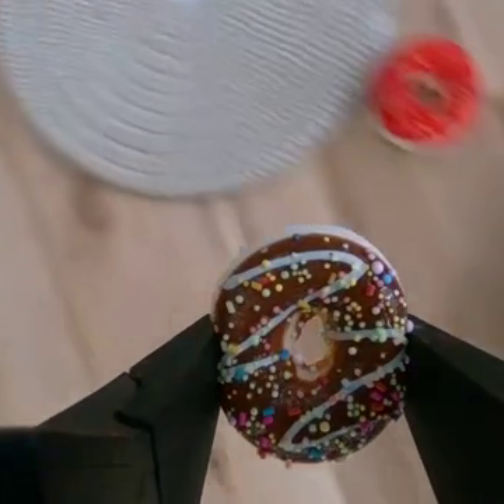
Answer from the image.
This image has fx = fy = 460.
The real-world width of the donut at column 310, row 287 is close to 4 cm.
From where the picture was taken, the donut at column 310, row 287 is about 9 cm away.
